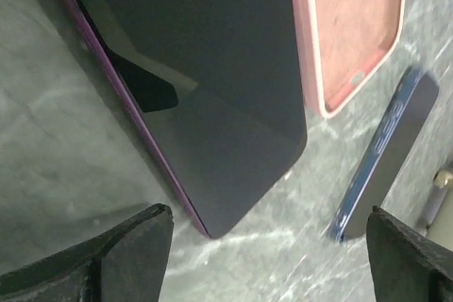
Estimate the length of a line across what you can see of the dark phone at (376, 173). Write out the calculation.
True span ≈ 14.4 cm
Edges: (343, 240), (426, 73)
Apparent span = √((426 - 343)² + (240 - 73)²) = 186 px
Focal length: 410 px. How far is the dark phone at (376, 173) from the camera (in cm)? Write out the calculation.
Distance = focal length × true span / apparent span = 410 × 14.4 / 186 = 31.7 cm
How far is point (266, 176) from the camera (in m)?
0.196
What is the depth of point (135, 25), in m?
0.107
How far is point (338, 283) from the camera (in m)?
0.416
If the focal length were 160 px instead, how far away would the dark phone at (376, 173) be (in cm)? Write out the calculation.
Distance = focal length × true span / apparent span = 160 × 14.4 / 186 = 12.4 cm
